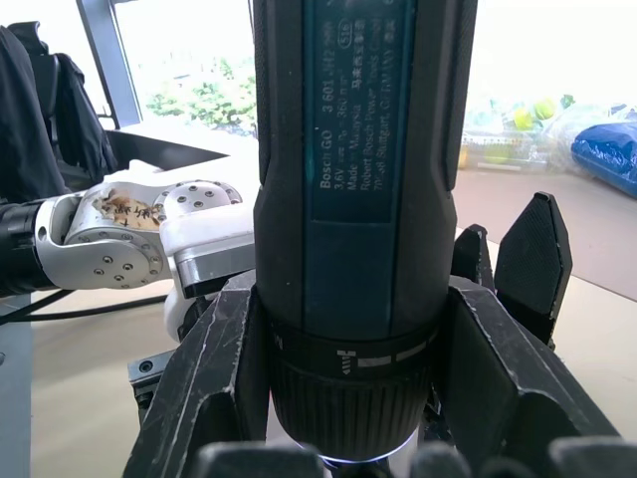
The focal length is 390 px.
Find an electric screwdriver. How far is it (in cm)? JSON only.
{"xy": [361, 79], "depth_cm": 5.8}
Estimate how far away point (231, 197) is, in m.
0.25
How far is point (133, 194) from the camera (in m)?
0.25
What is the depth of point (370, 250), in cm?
6.4
